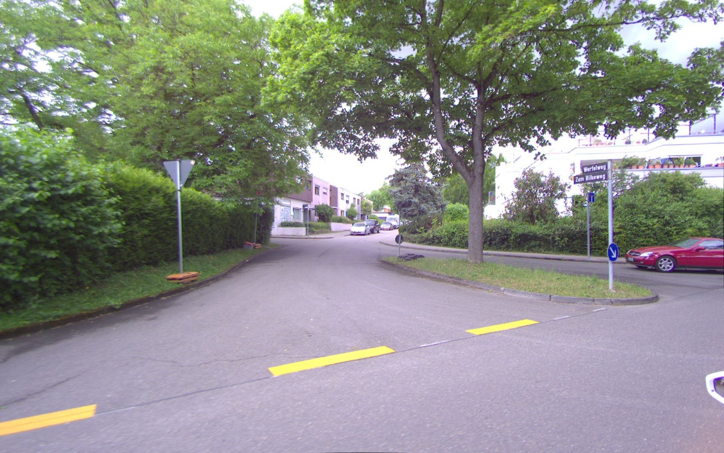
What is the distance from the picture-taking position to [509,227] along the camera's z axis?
20535mm

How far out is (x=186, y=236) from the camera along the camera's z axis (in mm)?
12156

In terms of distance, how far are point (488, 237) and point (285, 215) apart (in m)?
22.2

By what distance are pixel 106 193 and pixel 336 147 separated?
10.4 m

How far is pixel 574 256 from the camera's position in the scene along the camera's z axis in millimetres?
17056

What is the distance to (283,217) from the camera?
39.2 meters

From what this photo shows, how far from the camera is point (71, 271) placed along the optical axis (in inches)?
273

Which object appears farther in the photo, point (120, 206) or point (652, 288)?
point (652, 288)

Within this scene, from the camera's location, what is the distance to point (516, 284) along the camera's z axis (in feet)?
28.6

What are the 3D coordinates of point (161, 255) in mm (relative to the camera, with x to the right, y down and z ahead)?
(-5726, 709, 10484)

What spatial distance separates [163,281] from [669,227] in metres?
21.4

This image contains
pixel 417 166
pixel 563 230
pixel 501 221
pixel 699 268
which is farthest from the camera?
pixel 417 166

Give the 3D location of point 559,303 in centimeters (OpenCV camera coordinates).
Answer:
(383, 141, 733)

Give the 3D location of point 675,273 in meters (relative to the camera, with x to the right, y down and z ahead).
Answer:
(10.39, 1.41, 12.42)

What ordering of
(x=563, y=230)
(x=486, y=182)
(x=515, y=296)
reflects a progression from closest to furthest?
1. (x=515, y=296)
2. (x=563, y=230)
3. (x=486, y=182)

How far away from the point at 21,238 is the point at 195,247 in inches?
298

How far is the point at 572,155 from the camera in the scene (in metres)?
32.1

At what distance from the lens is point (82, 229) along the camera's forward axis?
6.67 metres

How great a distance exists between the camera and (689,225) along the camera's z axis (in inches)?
702

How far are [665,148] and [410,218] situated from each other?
20.3 m

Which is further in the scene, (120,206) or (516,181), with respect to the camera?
(516,181)

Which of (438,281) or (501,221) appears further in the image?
(501,221)

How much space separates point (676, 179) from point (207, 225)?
73.4ft
